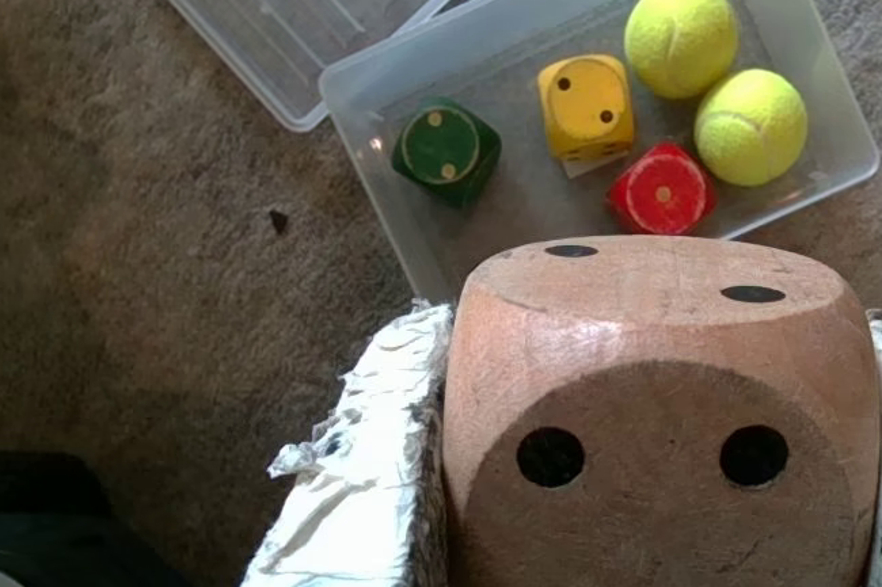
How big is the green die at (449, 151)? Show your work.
True span: about 5.5 cm
Endpoints: (407, 124), (488, 177)
Span in pixels = sqrt((488 - 407)^2 + (177 - 124)^2) = 97 px
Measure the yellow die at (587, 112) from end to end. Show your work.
True span: about 5.7 cm
Endpoints: (578, 57), (595, 158)
Span in pixels = sqrt((595 - 578)^2 + (158 - 57)^2) = 102 px
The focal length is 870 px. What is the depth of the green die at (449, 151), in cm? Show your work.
Depth = focal length * true span / span in pixels = 870 * 5.5 / 97 = 49.3 cm
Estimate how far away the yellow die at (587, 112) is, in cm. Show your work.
Depth = focal length * true span / span in pixels = 870 * 5.7 / 102 = 48.6 cm
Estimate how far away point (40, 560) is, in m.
0.332
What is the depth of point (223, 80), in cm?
55.8
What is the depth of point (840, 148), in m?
0.495
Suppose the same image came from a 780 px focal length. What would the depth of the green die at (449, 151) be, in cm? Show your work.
Depth = focal length * true span / span in pixels = 780 * 5.5 / 97 = 44.2 cm
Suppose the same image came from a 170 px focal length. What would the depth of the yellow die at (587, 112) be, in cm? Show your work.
Depth = focal length * true span / span in pixels = 170 * 5.7 / 102 = 9.5 cm
